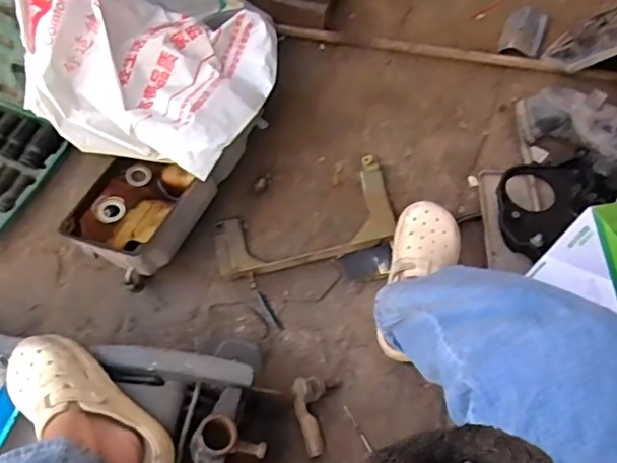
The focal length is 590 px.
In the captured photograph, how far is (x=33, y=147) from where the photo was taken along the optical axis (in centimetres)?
105.5

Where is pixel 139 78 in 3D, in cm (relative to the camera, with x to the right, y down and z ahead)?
(-27.0, -24.4, 94.3)

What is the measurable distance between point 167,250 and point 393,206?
1.330 ft

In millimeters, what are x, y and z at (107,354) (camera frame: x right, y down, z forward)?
(-271, 166, 794)

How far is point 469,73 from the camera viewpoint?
1.212m

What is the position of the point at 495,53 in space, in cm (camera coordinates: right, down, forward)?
(38.6, -36.7, 120.9)

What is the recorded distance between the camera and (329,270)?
0.997 m

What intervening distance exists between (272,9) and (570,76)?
62.1 centimetres

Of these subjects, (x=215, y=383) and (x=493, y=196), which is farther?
(x=493, y=196)

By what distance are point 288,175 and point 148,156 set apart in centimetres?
25.7

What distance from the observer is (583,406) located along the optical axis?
44.1 cm

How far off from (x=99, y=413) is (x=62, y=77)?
1.673 ft

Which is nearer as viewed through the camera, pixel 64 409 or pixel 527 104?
pixel 64 409

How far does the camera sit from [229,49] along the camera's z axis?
1010mm

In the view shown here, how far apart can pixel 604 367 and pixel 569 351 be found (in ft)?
0.086

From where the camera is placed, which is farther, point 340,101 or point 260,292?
point 340,101

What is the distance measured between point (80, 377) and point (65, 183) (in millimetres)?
459

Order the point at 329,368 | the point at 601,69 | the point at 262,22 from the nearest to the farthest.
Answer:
the point at 329,368 → the point at 262,22 → the point at 601,69

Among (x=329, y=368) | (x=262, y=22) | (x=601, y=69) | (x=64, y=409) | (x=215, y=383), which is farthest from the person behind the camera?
(x=601, y=69)

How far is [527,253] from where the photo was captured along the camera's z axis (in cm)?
92.1

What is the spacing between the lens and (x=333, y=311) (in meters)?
0.971

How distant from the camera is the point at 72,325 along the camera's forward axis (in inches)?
36.68

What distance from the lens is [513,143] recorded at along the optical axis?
1.115m
